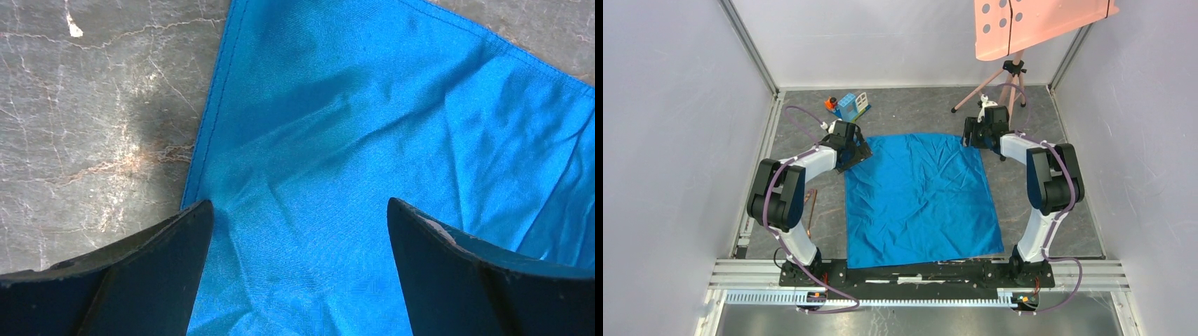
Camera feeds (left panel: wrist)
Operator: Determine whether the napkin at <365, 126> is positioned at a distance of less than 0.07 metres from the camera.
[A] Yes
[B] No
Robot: [B] No
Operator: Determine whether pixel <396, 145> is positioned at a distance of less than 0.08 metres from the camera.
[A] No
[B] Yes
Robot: [A] No
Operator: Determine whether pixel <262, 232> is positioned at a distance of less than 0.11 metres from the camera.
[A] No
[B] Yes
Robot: [A] No
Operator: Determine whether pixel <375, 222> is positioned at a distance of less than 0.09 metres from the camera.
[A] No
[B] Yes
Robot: [A] No
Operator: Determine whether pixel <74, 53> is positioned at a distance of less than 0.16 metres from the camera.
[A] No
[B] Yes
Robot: [B] Yes
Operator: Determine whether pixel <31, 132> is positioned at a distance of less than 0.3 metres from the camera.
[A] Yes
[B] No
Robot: [A] Yes
